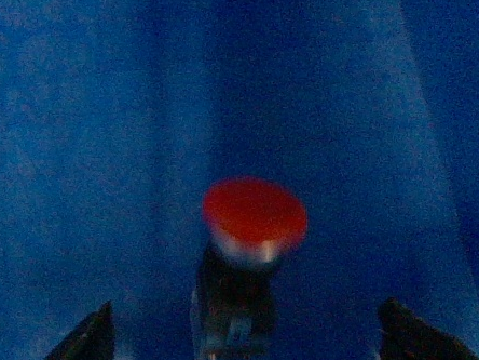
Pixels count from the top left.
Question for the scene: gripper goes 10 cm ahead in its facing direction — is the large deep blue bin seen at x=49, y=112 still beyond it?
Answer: Yep.
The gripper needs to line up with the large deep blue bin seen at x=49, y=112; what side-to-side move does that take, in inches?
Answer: 3.8 in left.
